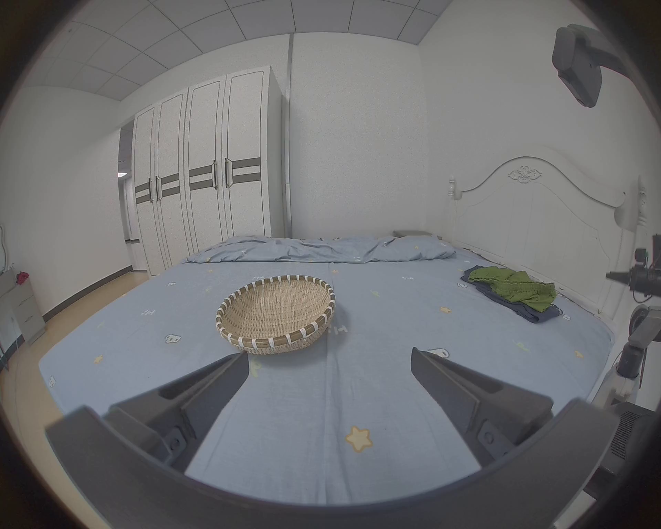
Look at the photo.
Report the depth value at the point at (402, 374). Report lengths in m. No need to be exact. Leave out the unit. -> 0.28
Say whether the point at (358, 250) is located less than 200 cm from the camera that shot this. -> Yep.
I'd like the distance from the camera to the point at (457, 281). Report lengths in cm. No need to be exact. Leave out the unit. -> 64
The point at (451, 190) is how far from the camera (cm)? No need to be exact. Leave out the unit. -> 128
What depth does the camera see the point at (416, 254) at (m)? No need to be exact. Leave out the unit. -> 0.93
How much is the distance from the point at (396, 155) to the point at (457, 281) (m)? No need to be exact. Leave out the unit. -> 1.63
